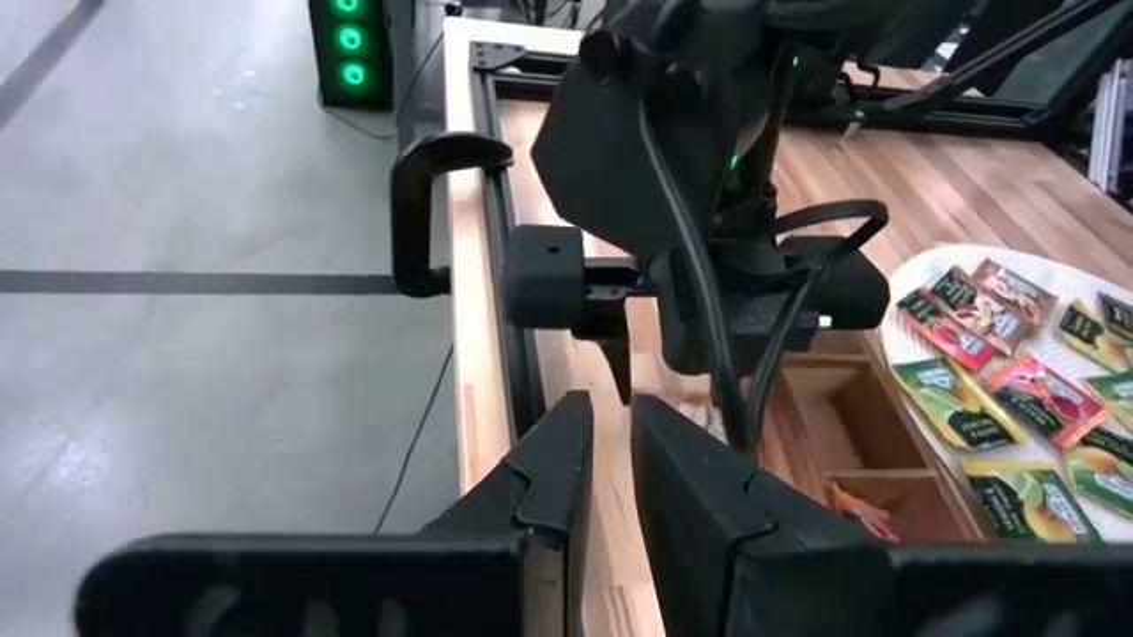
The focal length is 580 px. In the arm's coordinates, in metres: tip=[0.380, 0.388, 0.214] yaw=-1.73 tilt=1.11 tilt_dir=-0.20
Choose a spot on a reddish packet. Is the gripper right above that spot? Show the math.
Reddish packet: at (965, 347)
Where the gripper would land: below the picture
Offset right in the picture: about 0.317 m
Offset up in the picture: about 0.232 m
Picture right, in the arm's axes = (cos(yaw), sin(yaw)) = (cos(-1.73), sin(-1.73)) = (-0.159, -0.987)
Picture up, in the arm's axes = (-sin(yaw), cos(yaw)) = (0.987, -0.159)
Move = offset right * picture right + offset up * picture up = 0.317 * (-0.159, -0.987) + 0.232 * (0.987, -0.159) = (0.179, -0.350) m
Goal = tip + move = (0.380, 0.388) + (0.179, -0.350) = (0.559, 0.038) m
Length of the move = sqrt(0.179^2 + (-0.350)^2) = 0.393 m
Lined up (within 0.02 m)? 0.393 >= 0.02, so no
